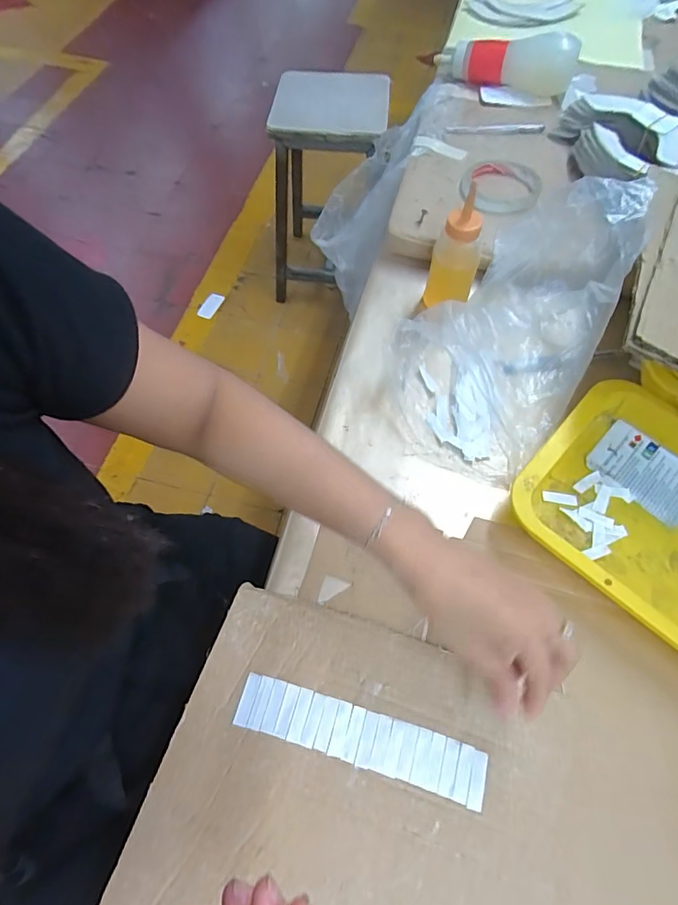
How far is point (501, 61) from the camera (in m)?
0.688
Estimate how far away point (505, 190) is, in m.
0.595
